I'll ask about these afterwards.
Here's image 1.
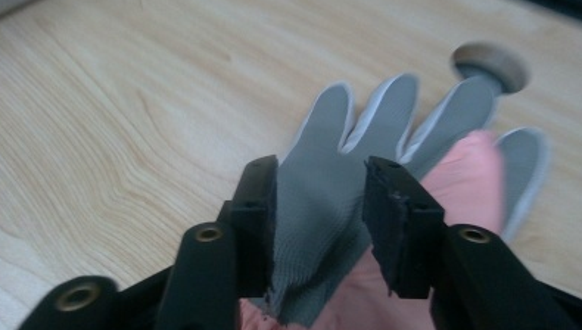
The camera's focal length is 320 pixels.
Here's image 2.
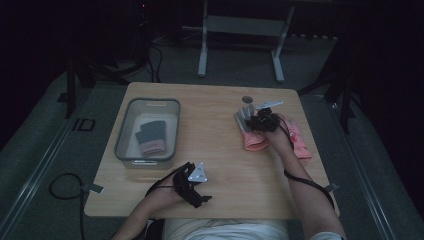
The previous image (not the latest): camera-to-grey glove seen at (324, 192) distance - 115 mm
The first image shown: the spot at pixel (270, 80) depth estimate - 206 mm
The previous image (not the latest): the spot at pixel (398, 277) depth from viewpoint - 75 mm
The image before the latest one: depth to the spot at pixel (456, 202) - 138 mm
